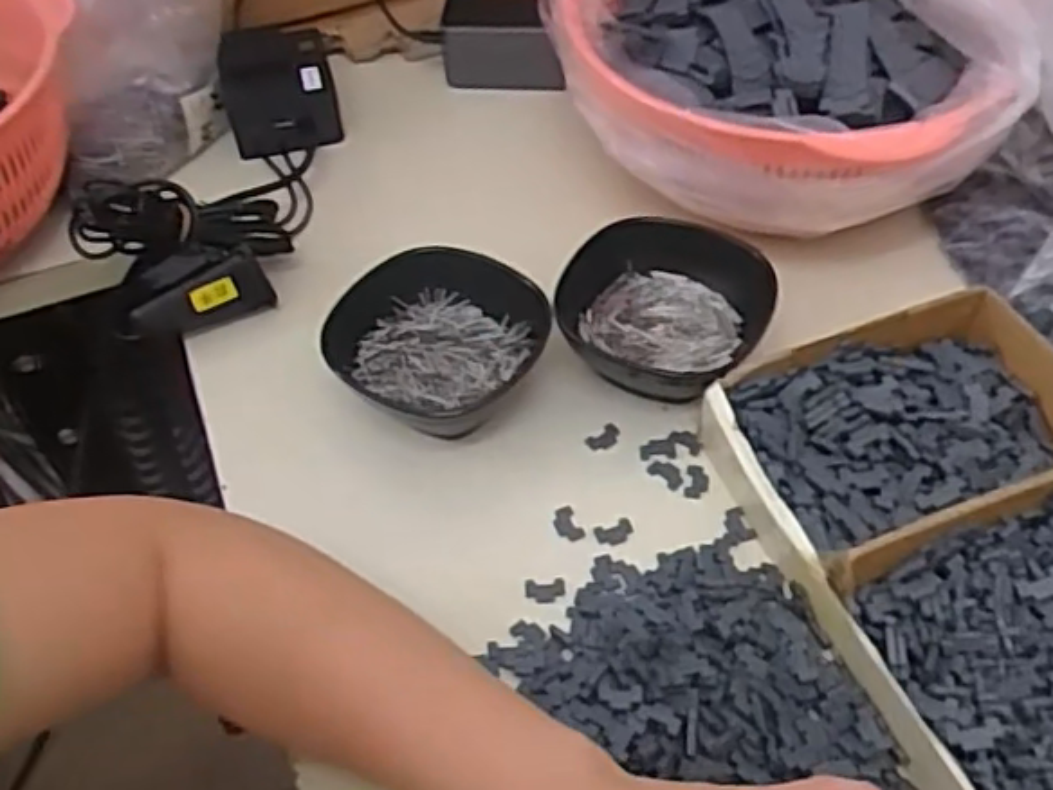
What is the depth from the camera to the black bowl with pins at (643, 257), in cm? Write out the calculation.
Edge pixels: (554, 305), (776, 305)
Real size across the view ≈ 12.0 cm
Size in the image = 776 − 554 = 222 px
Focal length ≈ 1030 px
Depth = focal length × real size / size in the image = 1030 × 12.0 / 222 = 55.7 cm
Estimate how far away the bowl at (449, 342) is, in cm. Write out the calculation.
Edge pixels: (492, 257), (378, 406)
Real size across the view ≈ 10.1 cm
Size in the image = √((492 − 378)² + (406 − 257)²) = 188 px
Depth = focal length × real size / size in the image = 1030 × 10.1 / 188 = 55.3 cm
